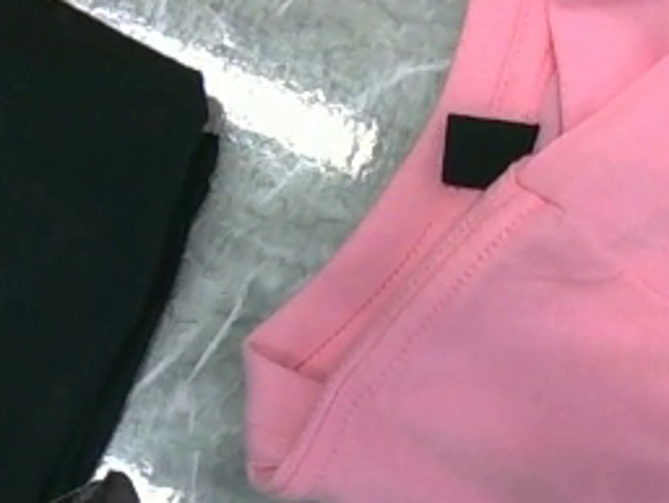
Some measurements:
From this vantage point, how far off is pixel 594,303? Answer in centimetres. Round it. 23
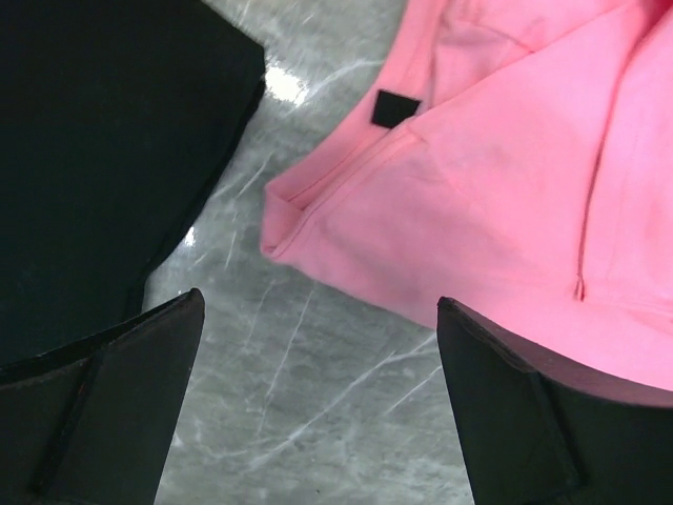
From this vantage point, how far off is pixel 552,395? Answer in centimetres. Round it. 7
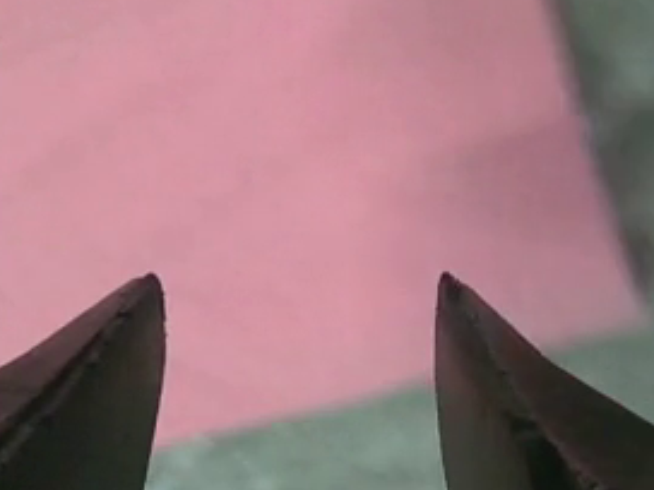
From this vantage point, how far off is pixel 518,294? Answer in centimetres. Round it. 22
